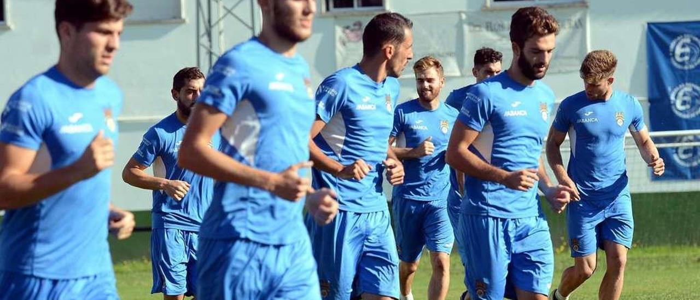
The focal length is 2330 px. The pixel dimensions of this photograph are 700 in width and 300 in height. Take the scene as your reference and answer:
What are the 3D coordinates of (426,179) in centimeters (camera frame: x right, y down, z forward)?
(70, 27, 2106)

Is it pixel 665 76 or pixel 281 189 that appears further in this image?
pixel 665 76

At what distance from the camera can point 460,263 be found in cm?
3234

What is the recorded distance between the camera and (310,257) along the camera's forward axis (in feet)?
32.6

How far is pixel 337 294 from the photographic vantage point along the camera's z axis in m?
14.5

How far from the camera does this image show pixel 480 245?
1420 centimetres

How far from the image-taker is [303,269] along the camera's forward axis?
9.72 m

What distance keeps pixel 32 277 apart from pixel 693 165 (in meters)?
25.0

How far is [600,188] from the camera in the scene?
63.2 feet

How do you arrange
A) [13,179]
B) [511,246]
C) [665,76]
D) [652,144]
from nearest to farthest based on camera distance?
[13,179] < [511,246] < [652,144] < [665,76]

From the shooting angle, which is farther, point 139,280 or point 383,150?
point 139,280

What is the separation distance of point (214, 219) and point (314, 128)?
4789 millimetres

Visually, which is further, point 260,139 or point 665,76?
point 665,76

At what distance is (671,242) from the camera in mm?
32719

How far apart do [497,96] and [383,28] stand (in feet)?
3.67

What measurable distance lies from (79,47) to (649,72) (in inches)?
1204

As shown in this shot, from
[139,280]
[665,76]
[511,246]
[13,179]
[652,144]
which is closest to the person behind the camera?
[13,179]

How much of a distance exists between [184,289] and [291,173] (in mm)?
8797

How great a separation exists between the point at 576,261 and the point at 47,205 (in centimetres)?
1073

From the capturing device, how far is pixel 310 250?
395 inches

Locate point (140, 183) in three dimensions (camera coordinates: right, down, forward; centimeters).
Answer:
(-157, 25, 1744)

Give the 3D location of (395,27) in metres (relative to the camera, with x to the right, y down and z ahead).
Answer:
(0.29, -0.78, 14.71)

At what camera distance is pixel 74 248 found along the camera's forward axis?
931 cm
